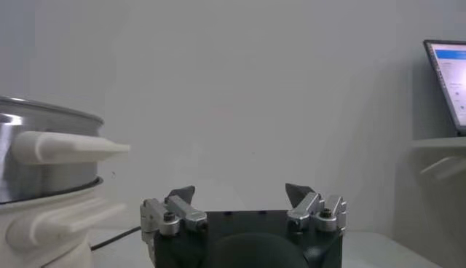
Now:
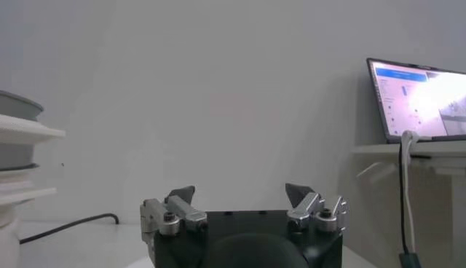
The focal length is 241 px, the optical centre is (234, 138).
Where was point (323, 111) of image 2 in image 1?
[375, 104]
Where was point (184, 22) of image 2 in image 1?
[222, 23]
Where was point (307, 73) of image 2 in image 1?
[355, 64]
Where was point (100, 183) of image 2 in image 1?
[151, 191]
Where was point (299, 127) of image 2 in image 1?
[349, 123]
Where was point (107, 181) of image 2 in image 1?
[157, 188]
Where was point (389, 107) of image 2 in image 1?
[457, 93]
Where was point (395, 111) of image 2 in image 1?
[463, 98]
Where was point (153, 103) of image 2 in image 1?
[197, 107]
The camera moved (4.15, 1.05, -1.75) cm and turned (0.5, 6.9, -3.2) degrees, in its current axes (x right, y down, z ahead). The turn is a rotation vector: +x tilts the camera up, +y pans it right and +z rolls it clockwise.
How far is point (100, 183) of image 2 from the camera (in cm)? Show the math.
Same point in image 1: (151, 191)
Lens distortion: small
With the camera's turn undone = (151, 191) rotated by (-0.5, -6.9, 3.2) degrees = (114, 190)
Shift in x = 114 - 100 = 14 px
Pixels from centre = 114 - 234 = -120 px
Depth = (focal length * move right - pixels from centre * move ahead) / shift = (241 * 4.15 - (-120) * (-1.75)) / 14 = (1000.15 - 210) / 14 = 790.15 / 14 = 56.4 cm
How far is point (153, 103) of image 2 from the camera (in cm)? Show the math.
Same point in image 1: (197, 107)
Lens distortion: small
With the camera's turn undone = (197, 107) rotated by (-0.5, -6.9, 3.2) degrees = (168, 105)
Shift in x = 168 - 153 = 15 px
Pixels from centre = 168 - 234 = -66 px
Depth = (focal length * move right - pixels from centre * move ahead) / shift = (241 * 4.15 - (-66) * (-1.75)) / 15 = (1000.15 - 115.5) / 15 = 884.65 / 15 = 59.0 cm
